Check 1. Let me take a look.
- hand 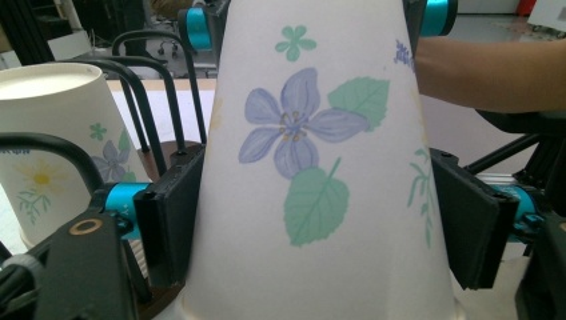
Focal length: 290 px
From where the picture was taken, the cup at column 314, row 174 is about 6 cm away.
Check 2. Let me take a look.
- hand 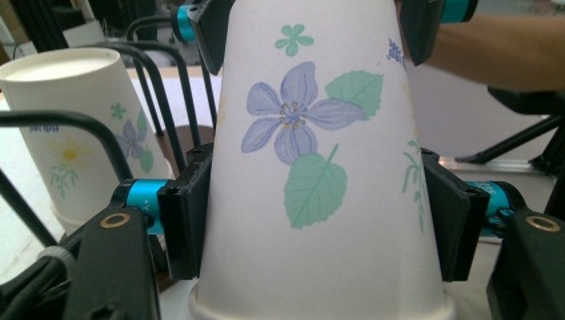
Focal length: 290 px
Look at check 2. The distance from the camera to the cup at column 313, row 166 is 6 cm.
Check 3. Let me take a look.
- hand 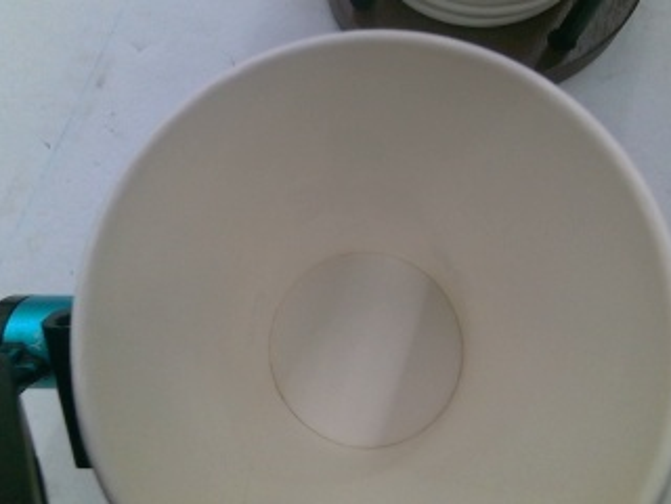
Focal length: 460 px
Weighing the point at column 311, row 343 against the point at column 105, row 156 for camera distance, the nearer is the point at column 311, row 343.
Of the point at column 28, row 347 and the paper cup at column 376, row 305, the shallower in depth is the point at column 28, row 347.
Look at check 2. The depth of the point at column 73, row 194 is 15 cm.
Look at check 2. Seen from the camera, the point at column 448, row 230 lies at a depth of 7 cm.
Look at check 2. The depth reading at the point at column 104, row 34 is 266 cm.
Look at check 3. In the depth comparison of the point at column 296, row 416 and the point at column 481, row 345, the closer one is the point at column 481, row 345.
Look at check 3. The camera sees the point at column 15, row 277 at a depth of 14 cm.
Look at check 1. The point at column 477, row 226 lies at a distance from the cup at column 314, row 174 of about 4 cm.
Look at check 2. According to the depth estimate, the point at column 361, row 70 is 7 cm from the camera.
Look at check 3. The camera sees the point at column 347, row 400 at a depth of 13 cm.
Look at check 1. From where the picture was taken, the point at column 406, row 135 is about 7 cm away.
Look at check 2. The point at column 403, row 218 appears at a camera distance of 6 cm.
